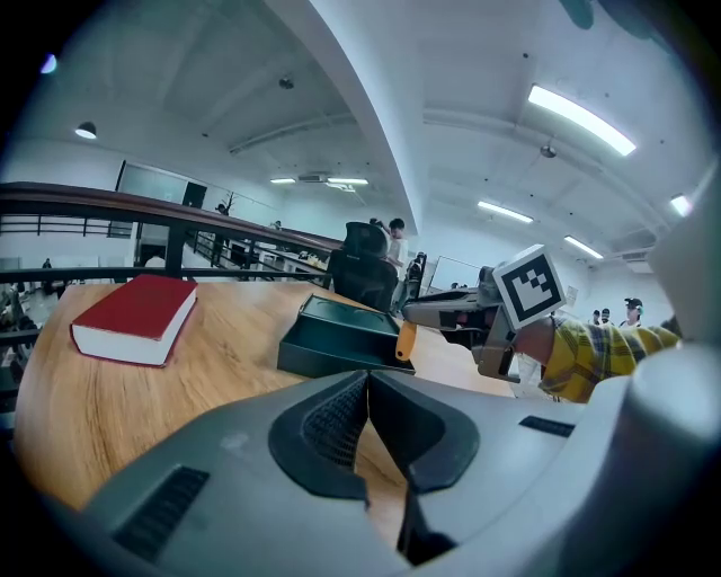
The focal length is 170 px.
As far as I can tell, the orange handle seen at (404, 343) is 0.24 metres from the camera.
The container seen at (332, 337) appears at a camera distance of 0.37 metres.
Relative to the camera, the point at (260, 168) is deeper than the point at (415, 316) by 4.07 metres.
When the point at (419, 238) and the point at (305, 230) are compared by distance to the camera, the closer is the point at (419, 238).
The real-world distance between the container seen at (332, 337) and the orange handle seen at (404, 343) is approximately 0.18 metres.
